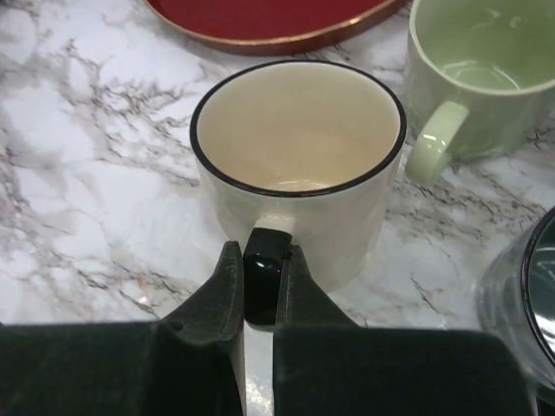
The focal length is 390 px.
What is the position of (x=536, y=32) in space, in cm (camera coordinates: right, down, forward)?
(14.7, -9.9, 21.4)

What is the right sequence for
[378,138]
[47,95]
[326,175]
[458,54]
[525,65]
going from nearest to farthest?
[378,138] < [326,175] < [525,65] < [458,54] < [47,95]

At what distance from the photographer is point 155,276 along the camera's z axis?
281 millimetres

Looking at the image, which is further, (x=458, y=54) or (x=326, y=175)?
(x=458, y=54)

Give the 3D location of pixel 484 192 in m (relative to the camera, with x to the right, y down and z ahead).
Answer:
(0.132, -0.010, 0.245)

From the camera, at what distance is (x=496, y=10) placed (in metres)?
0.22

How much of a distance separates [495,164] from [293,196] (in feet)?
0.59

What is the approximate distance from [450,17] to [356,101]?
0.10 metres

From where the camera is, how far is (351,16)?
30.3cm

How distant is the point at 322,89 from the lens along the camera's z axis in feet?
0.62

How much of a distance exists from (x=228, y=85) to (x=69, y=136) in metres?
0.23

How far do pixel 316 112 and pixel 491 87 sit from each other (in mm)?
144

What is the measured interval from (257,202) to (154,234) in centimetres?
17.6

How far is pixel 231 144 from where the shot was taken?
18.5cm

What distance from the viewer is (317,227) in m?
0.14

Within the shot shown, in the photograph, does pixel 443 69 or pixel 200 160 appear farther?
pixel 443 69

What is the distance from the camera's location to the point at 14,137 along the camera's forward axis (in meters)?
0.35

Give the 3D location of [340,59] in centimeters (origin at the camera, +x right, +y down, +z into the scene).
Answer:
(4.9, -11.6, 30.0)

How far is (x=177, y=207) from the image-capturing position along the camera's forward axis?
294 mm

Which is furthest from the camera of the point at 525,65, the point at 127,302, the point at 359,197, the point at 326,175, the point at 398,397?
the point at 127,302

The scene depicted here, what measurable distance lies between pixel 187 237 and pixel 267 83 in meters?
0.14

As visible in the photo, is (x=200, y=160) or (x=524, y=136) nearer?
(x=200, y=160)

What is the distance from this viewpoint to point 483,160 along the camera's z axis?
0.823 feet
